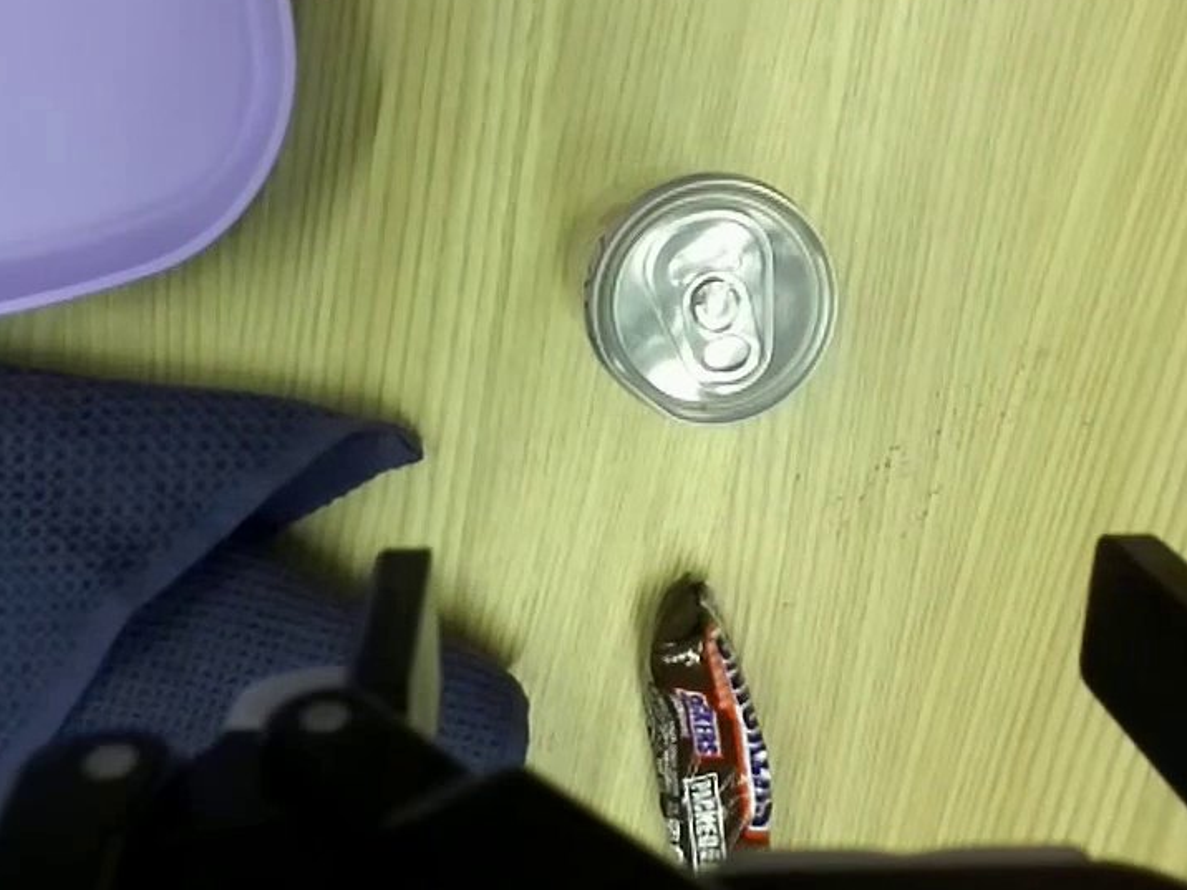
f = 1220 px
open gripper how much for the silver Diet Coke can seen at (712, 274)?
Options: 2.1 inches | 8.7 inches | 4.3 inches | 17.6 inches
2.1 inches
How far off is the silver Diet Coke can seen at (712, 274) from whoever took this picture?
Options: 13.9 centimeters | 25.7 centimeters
25.7 centimeters
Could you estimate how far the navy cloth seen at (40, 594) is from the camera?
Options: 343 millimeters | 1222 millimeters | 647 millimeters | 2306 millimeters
343 millimeters
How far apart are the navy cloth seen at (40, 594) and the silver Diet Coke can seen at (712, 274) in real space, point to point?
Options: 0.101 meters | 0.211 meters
0.211 meters
